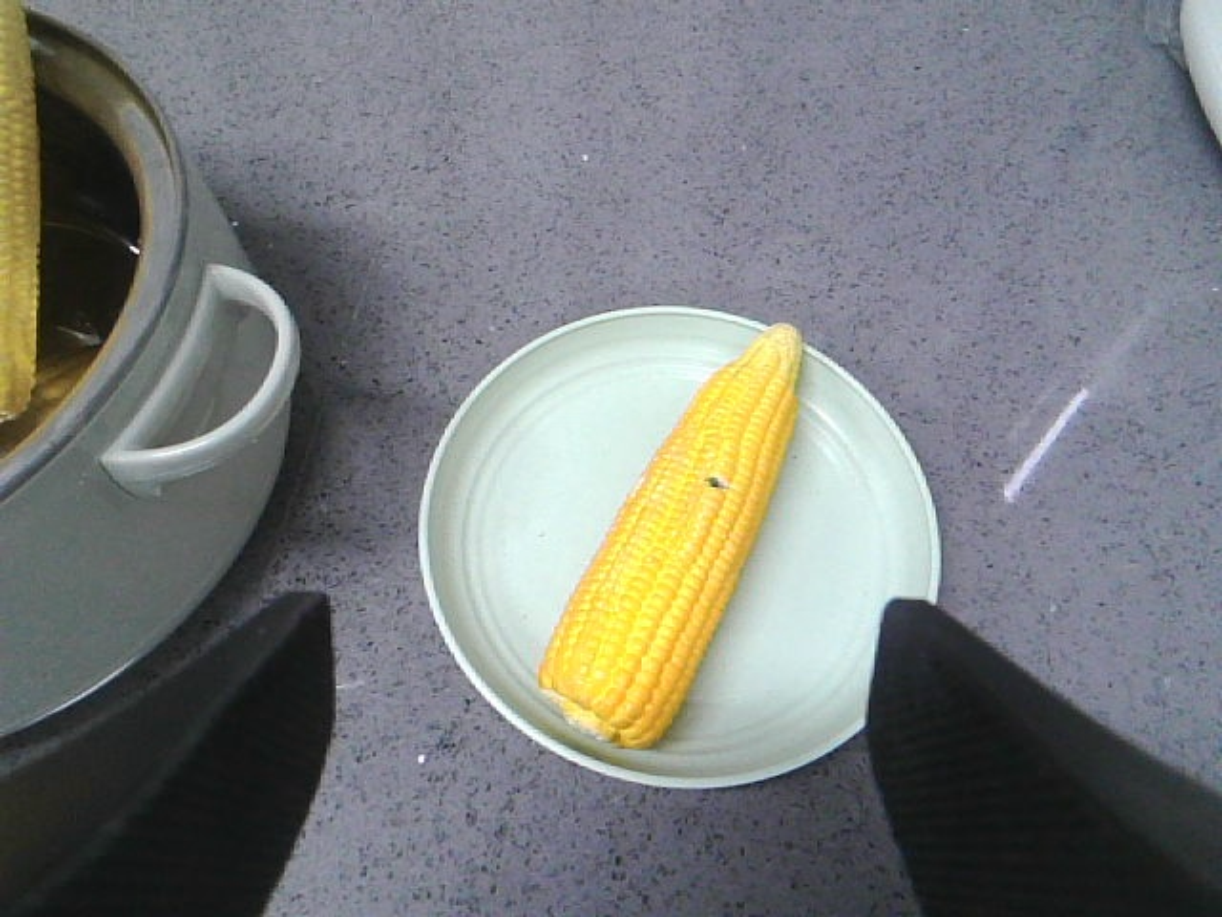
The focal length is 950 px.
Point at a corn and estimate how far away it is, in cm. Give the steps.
Pixel: (642, 612)
Edge pixels: (627, 500), (747, 555)
Span in pixels = sqrt((747 - 627)^2 + (555 - 500)^2) = 132 px
Actual span: about 4.7 cm
Distance from the camera = focal length * actual span / span in pixels = 950 * 4.7 / 132 = 33.8 cm
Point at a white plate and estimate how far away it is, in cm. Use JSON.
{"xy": [554, 438], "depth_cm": 39.5}
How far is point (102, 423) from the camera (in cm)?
25.8
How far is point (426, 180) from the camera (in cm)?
48.2
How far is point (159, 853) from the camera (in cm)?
7.4
